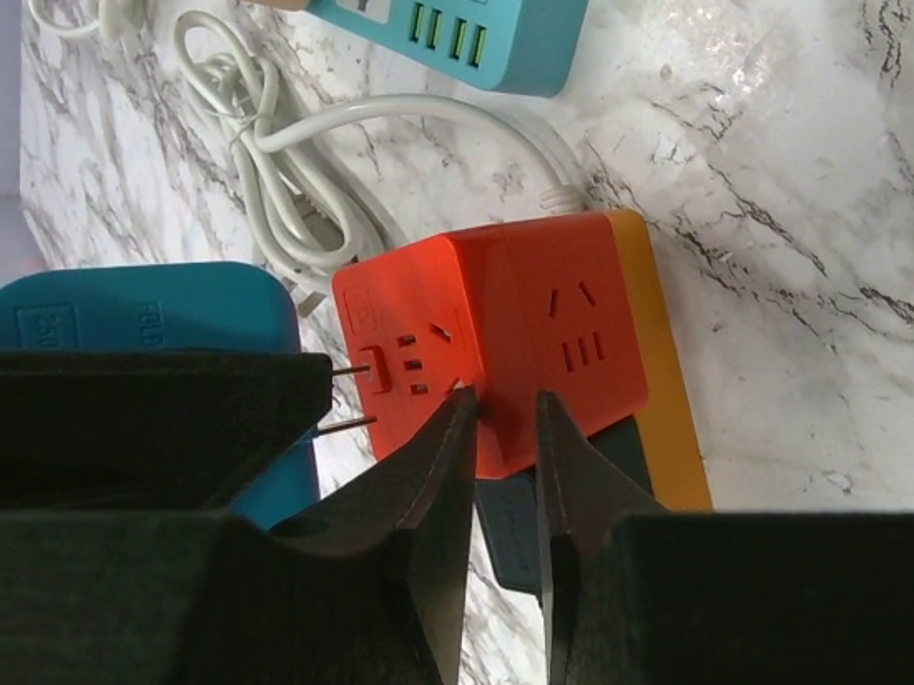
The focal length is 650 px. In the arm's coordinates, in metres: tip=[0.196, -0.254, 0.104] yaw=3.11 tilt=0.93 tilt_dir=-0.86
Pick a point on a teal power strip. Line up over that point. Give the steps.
Teal power strip: at (486, 4)
Going straight down, the gripper lands at: (522, 400)
Error right in the picture ≈ -0.061 m
Error up in the picture ≈ 0.102 m
Picture right, in the arm's axes = (cos(yaw), sin(yaw)) = (cos(3.11), sin(3.11)) = (-1.000, 0.032)
Picture up, in the arm's axes = (-sin(yaw), cos(yaw)) = (-0.032, -1.000)
Move = error right × picture right + error up × picture up = -0.061 × (-1.000, 0.032) + 0.102 × (-0.032, -1.000) = (0.058, -0.104) m
New position = tip + move = (0.196, -0.254) + (0.058, -0.104) = (0.254, -0.358) m
Length of the move = √(0.058² + (-0.104)²) = 0.119 m
Lined up before the move (within 0.02 m)? 0.119 ≥ 0.02, so no
